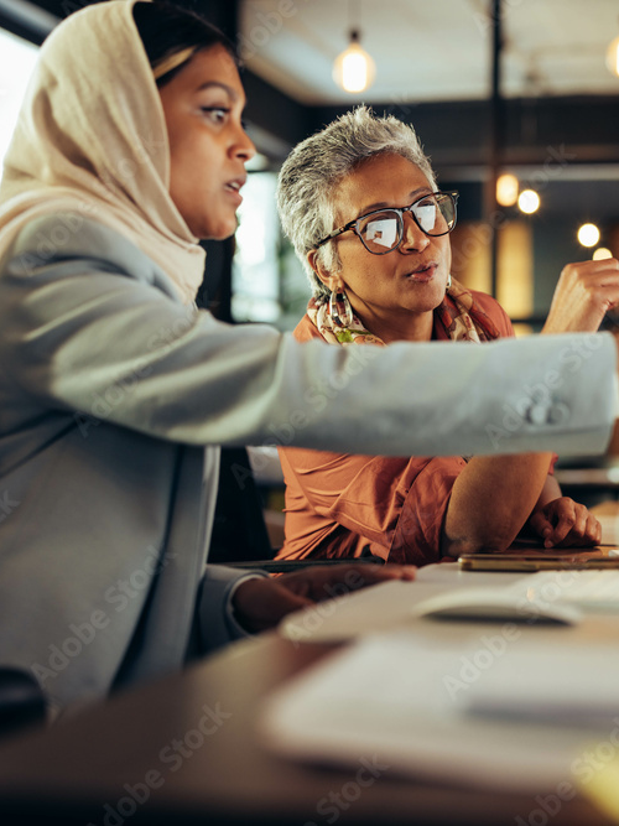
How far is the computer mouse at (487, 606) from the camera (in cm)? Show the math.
Edges: (416, 605), (581, 614)
Physical size: about 10.5 cm
Apparent size = sqrt((581 - 416)^2 + (614 - 605)^2) = 165 px
Focal length: about 1000 px
Depth = focal length * physical size / apparent size = 1000 * 10.5 / 165 = 63.6 cm
